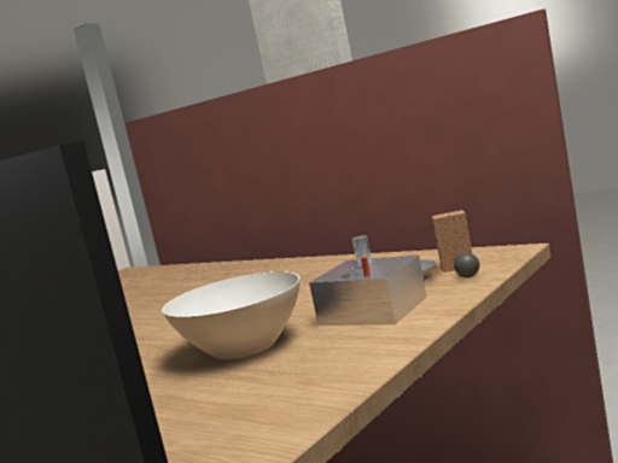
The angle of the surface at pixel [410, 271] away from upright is 0°.
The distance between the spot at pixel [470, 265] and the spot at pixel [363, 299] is 22.4 cm.
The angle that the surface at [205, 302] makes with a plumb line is 26°.
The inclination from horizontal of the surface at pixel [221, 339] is 55°.
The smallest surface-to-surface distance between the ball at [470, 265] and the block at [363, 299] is 8.5 cm.
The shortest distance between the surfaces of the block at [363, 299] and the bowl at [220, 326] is 1.8 cm.
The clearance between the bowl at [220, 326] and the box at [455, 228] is 29.1 cm.
